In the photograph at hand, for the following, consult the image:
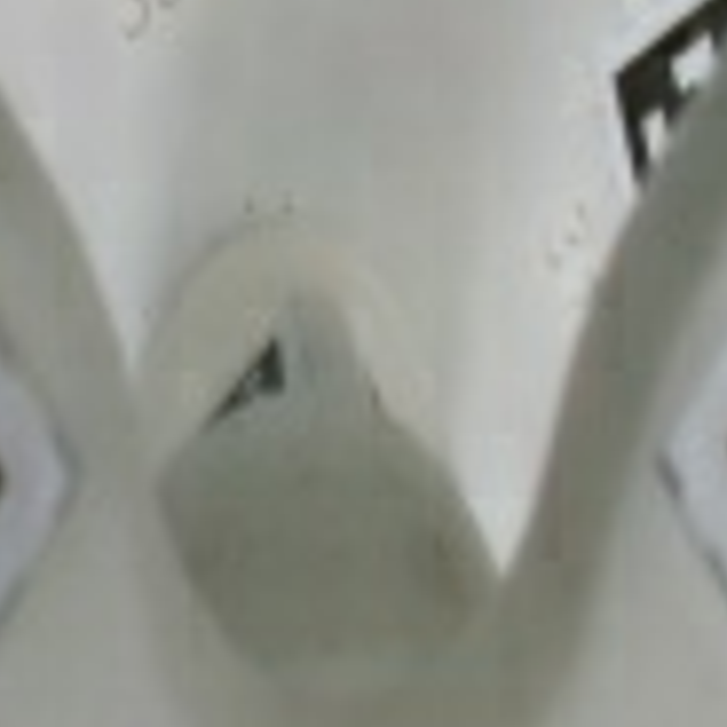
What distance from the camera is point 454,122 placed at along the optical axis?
14.1 centimetres

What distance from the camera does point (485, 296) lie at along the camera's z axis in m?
0.143

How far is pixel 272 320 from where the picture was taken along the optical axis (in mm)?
133

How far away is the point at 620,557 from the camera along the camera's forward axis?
56 mm

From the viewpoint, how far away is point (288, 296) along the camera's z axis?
5.30 inches

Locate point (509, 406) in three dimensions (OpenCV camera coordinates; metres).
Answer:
(0.017, 0.003, 0.145)

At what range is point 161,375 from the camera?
135 mm

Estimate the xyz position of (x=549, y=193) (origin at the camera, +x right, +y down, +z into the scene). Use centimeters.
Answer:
(2.1, -1.1, 14.2)

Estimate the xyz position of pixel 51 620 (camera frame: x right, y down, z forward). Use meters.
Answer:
(-0.014, 0.006, 0.054)

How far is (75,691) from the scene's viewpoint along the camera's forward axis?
55 millimetres

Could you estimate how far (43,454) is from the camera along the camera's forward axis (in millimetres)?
53

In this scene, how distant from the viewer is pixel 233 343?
133mm
